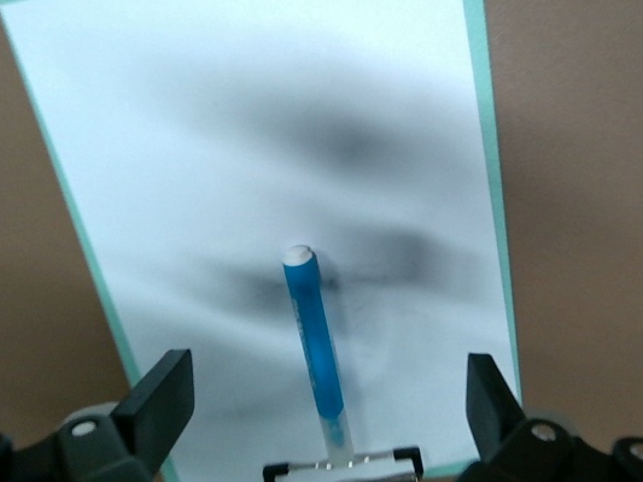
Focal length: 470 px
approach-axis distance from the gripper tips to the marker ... 0.074 m.
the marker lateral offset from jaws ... 0.020 m to the left.
